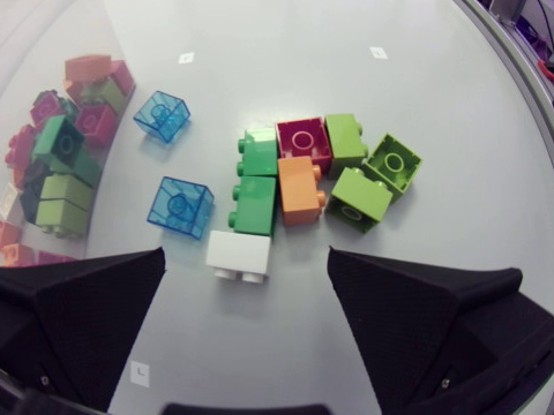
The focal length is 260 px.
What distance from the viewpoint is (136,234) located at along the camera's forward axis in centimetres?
16.7

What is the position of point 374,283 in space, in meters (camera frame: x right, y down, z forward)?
(0.033, 0.025, 0.080)

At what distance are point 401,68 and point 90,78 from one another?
273 mm

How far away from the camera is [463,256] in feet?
0.501

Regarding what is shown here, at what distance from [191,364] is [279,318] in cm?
6.5

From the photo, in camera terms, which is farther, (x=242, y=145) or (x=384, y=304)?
(x=242, y=145)

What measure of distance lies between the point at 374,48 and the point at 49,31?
0.279 metres

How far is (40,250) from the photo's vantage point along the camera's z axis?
11.1 cm

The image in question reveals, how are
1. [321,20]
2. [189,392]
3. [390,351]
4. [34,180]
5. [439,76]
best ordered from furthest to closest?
[321,20] > [439,76] > [189,392] > [34,180] > [390,351]

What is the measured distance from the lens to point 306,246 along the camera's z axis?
16.1 cm

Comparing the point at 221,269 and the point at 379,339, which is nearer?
the point at 379,339

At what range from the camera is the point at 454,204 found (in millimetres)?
165

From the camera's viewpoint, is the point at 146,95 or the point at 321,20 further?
the point at 321,20

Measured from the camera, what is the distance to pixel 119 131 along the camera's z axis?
196 mm

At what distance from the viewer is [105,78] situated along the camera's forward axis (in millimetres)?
161

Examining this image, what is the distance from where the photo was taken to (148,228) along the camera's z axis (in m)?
0.168

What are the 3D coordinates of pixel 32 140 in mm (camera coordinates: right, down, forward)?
(-140, -37, 98)

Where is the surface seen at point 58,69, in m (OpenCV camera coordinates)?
(-0.137, -0.087, 0.105)

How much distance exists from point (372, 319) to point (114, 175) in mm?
204

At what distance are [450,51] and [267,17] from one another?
0.225 meters

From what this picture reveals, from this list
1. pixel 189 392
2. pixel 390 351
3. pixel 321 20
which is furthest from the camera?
pixel 321 20

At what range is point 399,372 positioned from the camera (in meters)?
0.059

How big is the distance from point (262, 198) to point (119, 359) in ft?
0.337
